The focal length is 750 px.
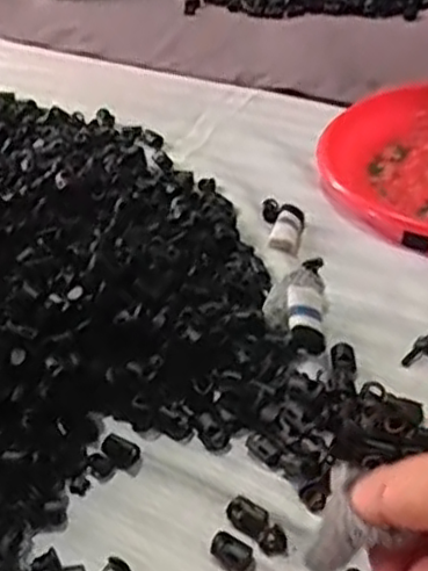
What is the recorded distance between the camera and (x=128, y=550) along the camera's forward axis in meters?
0.36

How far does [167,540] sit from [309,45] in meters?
0.58

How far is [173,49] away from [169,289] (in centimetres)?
45.7

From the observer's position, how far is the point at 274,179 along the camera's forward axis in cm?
61.6

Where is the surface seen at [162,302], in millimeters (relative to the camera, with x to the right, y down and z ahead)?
(-30, 10, 444)

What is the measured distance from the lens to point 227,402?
1.354 ft

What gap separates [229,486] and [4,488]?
0.12 m

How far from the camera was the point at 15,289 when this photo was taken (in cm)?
42.6

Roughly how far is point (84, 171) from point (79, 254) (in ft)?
0.39

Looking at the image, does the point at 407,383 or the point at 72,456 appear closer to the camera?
the point at 72,456

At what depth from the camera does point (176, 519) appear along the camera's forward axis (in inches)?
14.77

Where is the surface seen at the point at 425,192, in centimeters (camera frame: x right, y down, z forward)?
(15.5, -6.8, 57.9)

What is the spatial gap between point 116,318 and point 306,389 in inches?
4.45

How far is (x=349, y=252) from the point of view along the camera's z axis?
1.761ft

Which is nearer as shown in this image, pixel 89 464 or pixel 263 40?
pixel 89 464

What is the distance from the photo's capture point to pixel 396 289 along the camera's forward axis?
50.0 centimetres

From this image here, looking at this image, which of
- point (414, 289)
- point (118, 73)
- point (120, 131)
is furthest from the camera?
point (118, 73)

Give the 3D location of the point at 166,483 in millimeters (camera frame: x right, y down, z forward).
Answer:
(-25, 105, 392)

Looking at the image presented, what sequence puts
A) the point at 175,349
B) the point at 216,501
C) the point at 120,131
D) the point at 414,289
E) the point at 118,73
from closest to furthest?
the point at 216,501 < the point at 175,349 < the point at 414,289 < the point at 120,131 < the point at 118,73

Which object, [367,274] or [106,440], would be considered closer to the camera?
[106,440]

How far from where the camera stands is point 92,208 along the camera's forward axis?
50.5 cm

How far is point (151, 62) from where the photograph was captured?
809 millimetres

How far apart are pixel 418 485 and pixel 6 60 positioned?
717 mm
